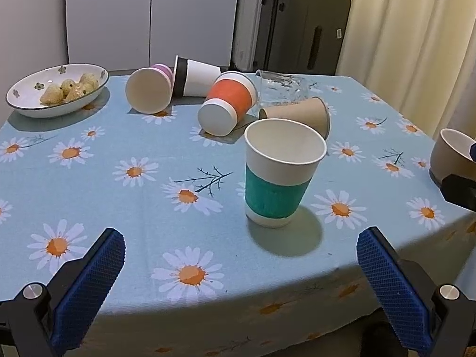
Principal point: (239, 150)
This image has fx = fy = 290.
Question: quick one: x, y, z of the beige mug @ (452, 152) from the camera in centimeters? axes x right, y down, z forward.
Answer: (30.2, 0.3, 34.2)

